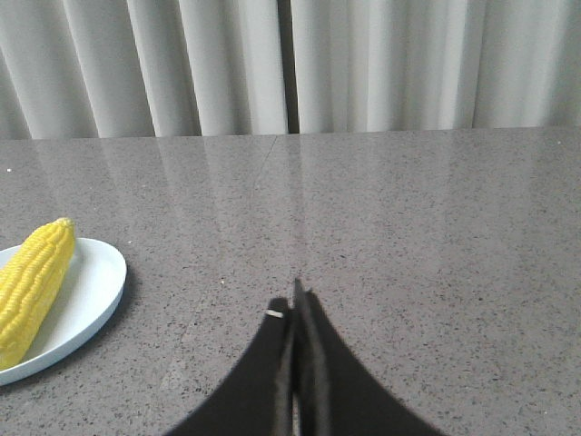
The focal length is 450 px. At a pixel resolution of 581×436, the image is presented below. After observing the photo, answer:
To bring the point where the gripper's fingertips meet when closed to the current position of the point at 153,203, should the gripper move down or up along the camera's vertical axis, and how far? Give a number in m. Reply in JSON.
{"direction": "up", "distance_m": 0.038}

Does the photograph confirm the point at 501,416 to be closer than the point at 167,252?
Yes

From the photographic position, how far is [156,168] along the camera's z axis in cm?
67.4

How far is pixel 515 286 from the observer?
38.1 centimetres

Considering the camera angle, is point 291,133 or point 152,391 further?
point 291,133

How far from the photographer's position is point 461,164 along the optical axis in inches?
23.75

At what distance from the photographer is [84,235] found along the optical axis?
1.688 feet

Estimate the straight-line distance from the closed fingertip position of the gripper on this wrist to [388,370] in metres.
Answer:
0.23

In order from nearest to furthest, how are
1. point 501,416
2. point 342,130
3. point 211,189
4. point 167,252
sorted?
1. point 501,416
2. point 167,252
3. point 211,189
4. point 342,130

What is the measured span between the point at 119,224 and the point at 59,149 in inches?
13.43

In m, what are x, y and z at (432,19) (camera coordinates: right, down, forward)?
(0.217, -0.281, 0.674)

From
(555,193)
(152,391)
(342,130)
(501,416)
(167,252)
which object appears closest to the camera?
(501,416)

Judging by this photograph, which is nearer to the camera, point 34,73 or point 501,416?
point 501,416

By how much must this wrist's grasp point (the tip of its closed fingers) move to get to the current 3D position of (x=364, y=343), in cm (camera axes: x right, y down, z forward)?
(5.5, 7.0, 22.1)

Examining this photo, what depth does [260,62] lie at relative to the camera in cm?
72.6

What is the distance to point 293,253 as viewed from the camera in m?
0.45

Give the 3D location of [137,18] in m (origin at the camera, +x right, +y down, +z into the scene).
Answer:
(-0.236, -0.296, 0.708)

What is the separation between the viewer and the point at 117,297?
38.3 centimetres

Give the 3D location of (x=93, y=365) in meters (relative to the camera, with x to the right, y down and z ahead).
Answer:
(-0.147, 0.119, 0.340)

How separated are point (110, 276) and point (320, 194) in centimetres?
26.2

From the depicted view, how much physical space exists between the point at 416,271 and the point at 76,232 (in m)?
0.38

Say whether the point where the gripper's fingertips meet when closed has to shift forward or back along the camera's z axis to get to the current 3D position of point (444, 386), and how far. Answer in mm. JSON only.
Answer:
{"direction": "forward", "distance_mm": 183}

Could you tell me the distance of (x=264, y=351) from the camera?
0.09m

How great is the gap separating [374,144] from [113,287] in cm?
44.4

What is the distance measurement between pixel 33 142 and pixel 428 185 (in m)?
0.70

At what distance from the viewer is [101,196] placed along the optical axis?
23.72 inches

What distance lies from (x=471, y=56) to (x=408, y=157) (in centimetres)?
19.5
